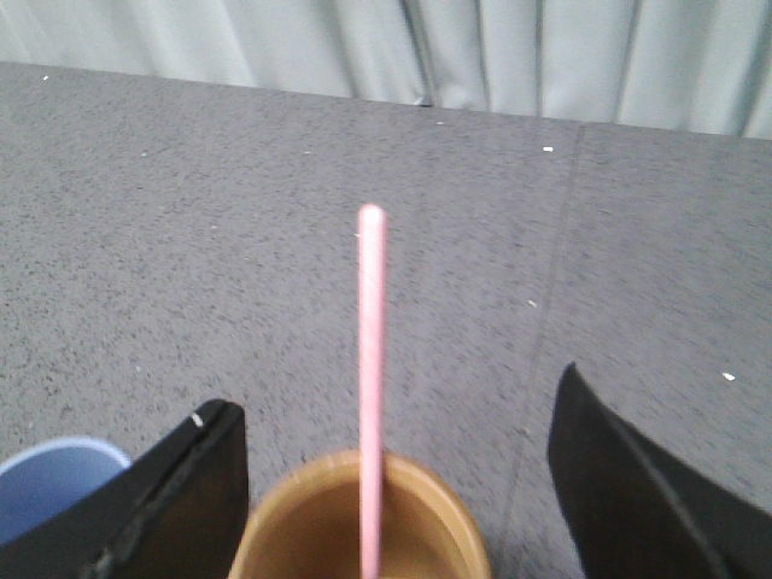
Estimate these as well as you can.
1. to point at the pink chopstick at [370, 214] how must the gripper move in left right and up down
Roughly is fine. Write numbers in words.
left one centimetre, then up two centimetres
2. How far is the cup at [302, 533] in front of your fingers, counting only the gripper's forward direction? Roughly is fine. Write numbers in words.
eight centimetres
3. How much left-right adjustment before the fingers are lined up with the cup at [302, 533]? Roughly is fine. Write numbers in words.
left three centimetres
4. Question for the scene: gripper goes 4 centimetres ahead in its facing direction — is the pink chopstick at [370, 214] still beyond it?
yes
